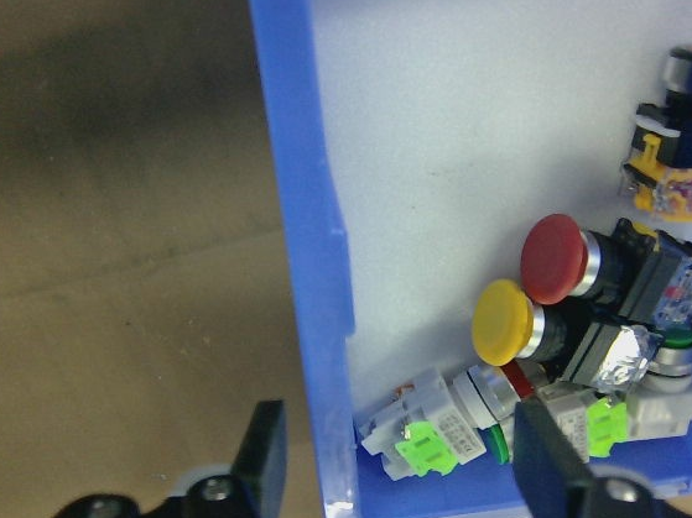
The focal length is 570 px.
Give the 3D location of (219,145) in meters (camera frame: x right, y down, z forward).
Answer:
(-0.056, -0.051, 0.253)

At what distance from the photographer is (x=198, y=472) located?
328 millimetres

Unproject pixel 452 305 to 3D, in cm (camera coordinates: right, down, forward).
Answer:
(5.4, 2.4, 29.3)

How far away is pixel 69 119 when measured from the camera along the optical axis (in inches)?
9.55

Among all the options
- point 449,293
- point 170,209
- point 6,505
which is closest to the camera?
point 170,209

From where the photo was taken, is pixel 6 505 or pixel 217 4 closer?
pixel 217 4

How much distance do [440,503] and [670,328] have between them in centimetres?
14.5

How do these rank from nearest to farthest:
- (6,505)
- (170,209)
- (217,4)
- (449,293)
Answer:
(217,4) < (170,209) < (449,293) < (6,505)

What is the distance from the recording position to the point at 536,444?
129mm

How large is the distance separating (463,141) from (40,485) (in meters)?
0.294

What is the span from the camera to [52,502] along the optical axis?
327 millimetres

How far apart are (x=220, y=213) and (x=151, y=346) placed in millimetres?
81

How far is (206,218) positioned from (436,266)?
0.113 m

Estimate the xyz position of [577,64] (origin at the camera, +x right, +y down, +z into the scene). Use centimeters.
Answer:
(10.1, -8.5, 24.8)

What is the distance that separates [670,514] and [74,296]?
0.257 metres

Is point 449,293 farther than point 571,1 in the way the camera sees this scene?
Yes

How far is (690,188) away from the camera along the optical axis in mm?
242

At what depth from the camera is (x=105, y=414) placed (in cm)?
30.6

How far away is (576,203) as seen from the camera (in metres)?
0.275

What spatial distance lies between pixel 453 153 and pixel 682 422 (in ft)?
0.593

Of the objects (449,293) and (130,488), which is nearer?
(449,293)

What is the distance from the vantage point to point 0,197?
0.832 ft

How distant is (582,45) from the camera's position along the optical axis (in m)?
0.244
